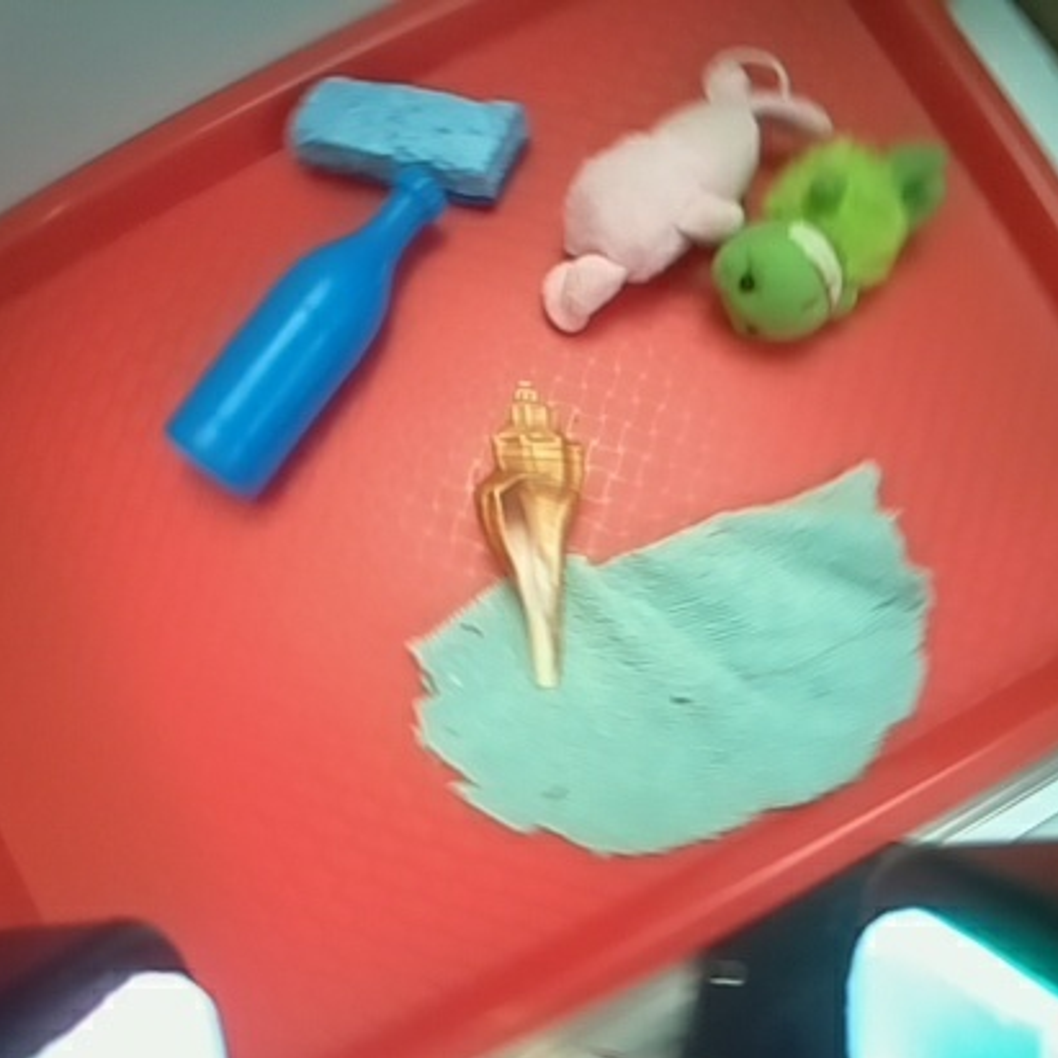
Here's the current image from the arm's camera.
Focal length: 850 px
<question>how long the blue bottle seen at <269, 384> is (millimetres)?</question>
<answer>About 109 millimetres</answer>
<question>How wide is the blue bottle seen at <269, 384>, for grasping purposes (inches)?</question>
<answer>About 1.2 inches</answer>
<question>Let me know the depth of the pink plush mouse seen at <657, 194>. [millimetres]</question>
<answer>About 229 millimetres</answer>
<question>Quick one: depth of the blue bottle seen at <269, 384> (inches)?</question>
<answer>About 9.2 inches</answer>
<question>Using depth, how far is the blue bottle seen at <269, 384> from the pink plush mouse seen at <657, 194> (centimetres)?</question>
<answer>About 11.9 centimetres</answer>
